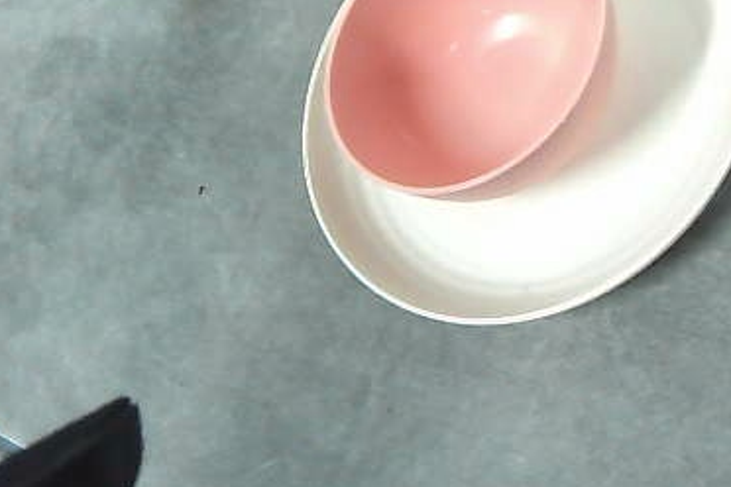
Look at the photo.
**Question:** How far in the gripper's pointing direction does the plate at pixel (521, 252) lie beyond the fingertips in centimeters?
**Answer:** 21.5

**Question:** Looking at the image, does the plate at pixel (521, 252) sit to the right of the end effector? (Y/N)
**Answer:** Y.

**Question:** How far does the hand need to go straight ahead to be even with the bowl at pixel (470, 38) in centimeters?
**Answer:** 28.8

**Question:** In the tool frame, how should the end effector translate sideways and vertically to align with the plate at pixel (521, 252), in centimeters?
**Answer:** 2.2 right and 6.9 down

